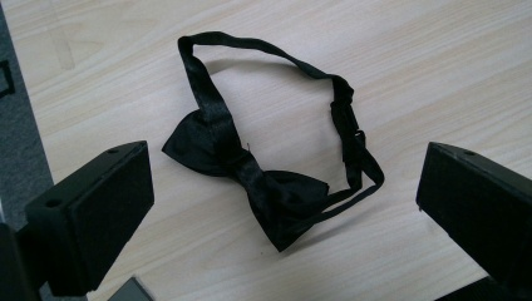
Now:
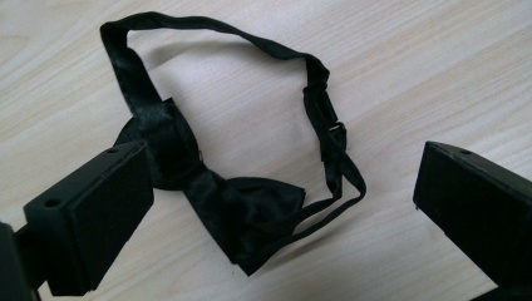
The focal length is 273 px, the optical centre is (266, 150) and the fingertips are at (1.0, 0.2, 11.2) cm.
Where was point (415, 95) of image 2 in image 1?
[419, 116]
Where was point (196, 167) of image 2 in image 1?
[245, 155]
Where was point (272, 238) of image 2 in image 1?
[303, 219]
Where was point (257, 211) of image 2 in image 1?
[292, 196]
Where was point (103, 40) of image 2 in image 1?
[179, 49]
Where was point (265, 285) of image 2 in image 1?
[288, 265]
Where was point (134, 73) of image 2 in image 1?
[201, 76]
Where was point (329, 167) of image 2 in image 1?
[349, 166]
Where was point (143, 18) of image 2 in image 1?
[212, 35]
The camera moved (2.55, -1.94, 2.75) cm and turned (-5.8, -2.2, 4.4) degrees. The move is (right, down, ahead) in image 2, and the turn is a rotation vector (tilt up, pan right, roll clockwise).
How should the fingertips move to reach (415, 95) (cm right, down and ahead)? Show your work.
In image 1: (419, 116)
Lens distortion: small, but there's too little parallax to triangulate reliably
Estimated depth ~ 14.2 cm
Right of the camera = (x - centre x) * depth / focal length = (415 - 266) * 14.2 / 273 = 7.8 cm
Down from the camera = (y - centre y) * depth / focal length = (95 - 150) * 14.2 / 273 = -2.9 cm
From the fingertips = (right, down, depth) - fingertips = (7.8, -2.9, 14.2) - (1.0, 0.2, 11.2) = (6.8, -3.1, 3.0) cm
If I closed now, would that point be between the fingertips? no
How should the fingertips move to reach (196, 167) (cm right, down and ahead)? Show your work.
In image 1: (245, 155)
Lens distortion: small
Corrected for the turn = (245, 155) rotated by (5.8, 2.2, -4.4) degrees = (255, 129)
Parallax in x = 255 - 196 = 59 px
Pixels from centre = 255 - 266 = -11 px
Depth = (focal length * move right - pixels from centre * move ahead) / parallax = (273 * 2.55 - (-11) * 2.75) / 59 = (696.15 - (-30.25)) / 59 = 726.4 / 59 = 12.3 cm
Right of the camera = (x - centre x) * depth / focal length = (196 - 266) * 12.3 / 273 = -3.2 cm
Down from the camera = (y - centre y) * depth / focal length = (167 - 150) * 12.3 / 273 = 0.8 cm
From the fingertips = (right, down, depth) - fingertips = (-3.2, 0.8, 12.3) - (1.0, 0.2, 11.2) = (-4.2, 0.6, 1.1) cm
If I closed now, would that point be between the fingertips? maybe
